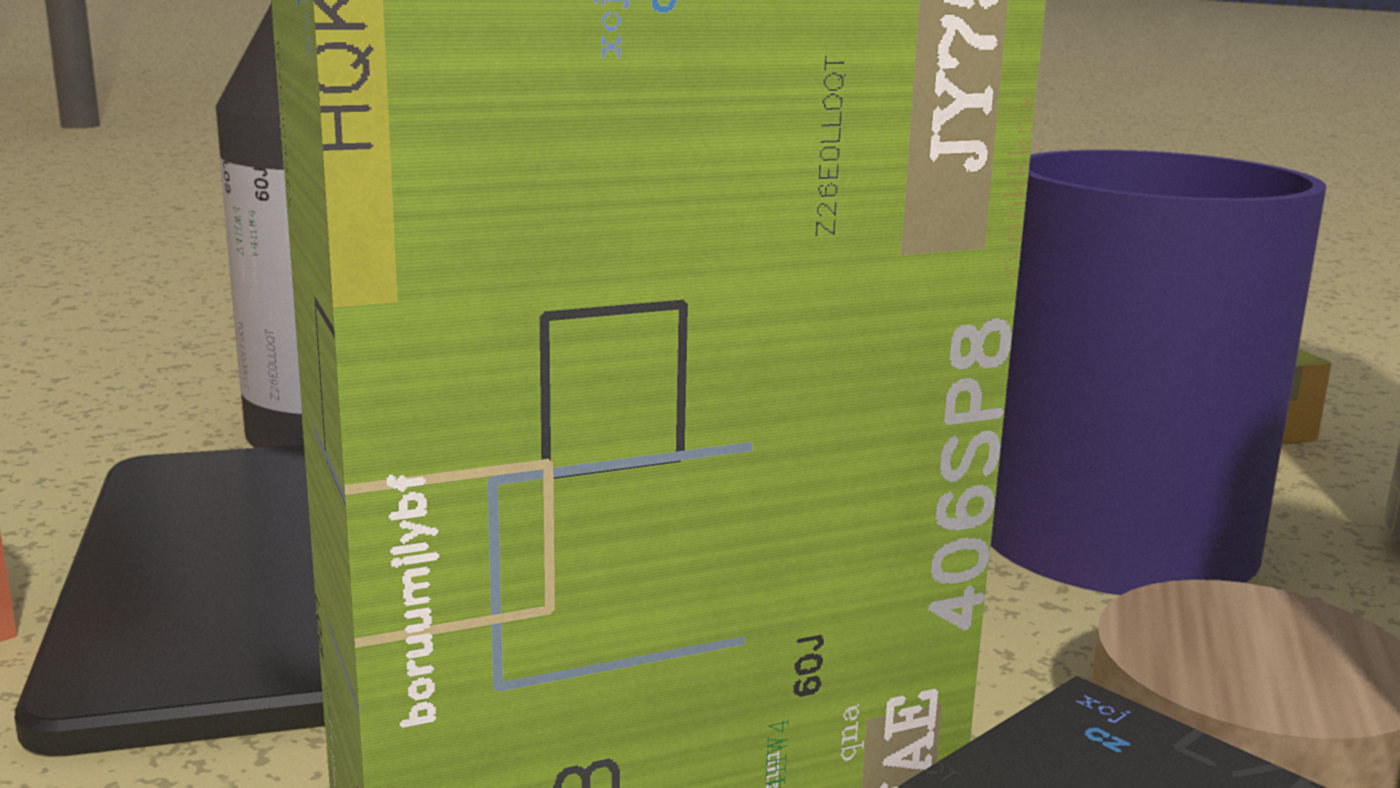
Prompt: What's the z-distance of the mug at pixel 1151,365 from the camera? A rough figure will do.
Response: 32 centimetres

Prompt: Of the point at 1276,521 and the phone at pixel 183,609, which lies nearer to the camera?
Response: the phone at pixel 183,609

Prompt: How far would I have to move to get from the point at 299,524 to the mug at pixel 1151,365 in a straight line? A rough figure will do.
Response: 21 centimetres

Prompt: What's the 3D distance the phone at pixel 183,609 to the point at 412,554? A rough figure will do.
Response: 16 centimetres

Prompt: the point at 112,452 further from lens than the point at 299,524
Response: yes

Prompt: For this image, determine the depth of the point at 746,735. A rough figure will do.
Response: 20 centimetres

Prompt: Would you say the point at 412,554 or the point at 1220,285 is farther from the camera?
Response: the point at 1220,285

